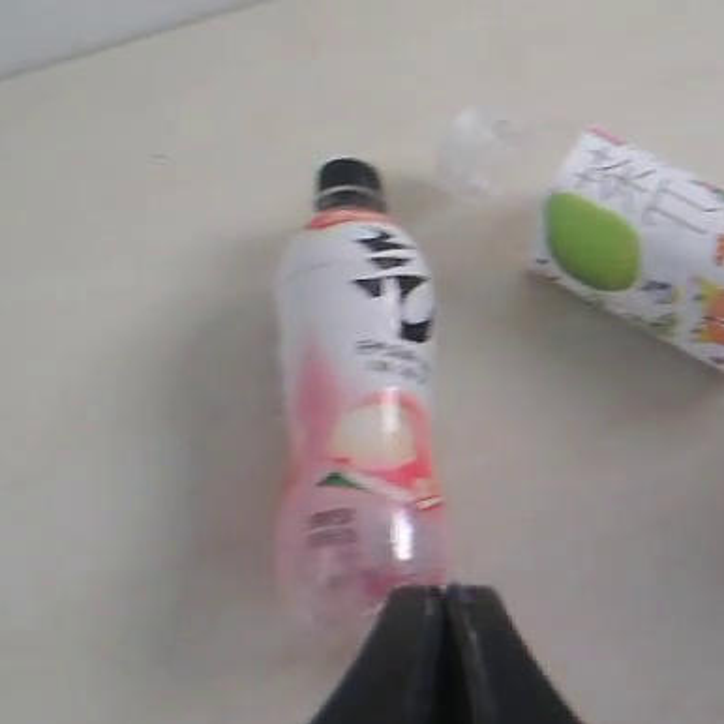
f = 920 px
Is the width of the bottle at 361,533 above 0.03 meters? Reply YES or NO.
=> YES
